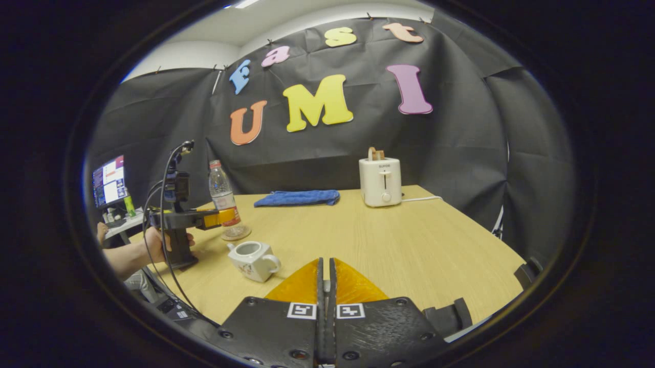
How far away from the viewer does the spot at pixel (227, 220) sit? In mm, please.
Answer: 320 millimeters
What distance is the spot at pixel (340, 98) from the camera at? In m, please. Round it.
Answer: 0.68 meters
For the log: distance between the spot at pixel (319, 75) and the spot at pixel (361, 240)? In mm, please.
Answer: 891 millimeters
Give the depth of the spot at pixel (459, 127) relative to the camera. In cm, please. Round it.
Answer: 50 centimeters
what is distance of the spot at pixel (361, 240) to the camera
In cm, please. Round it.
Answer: 33 centimeters
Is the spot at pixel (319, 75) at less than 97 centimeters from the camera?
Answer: yes
